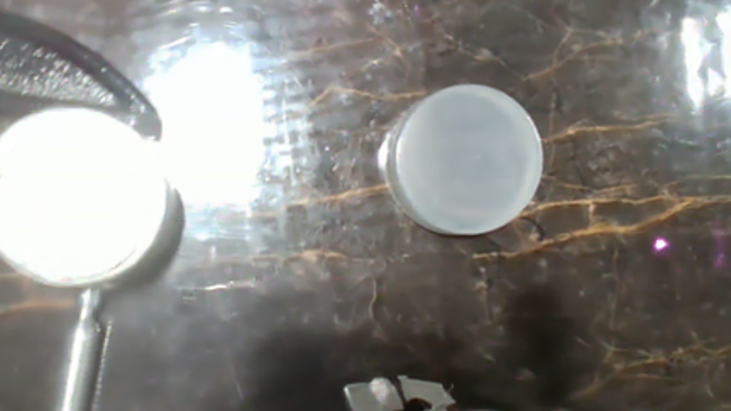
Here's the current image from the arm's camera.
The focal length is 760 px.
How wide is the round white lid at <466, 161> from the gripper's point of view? 67 mm
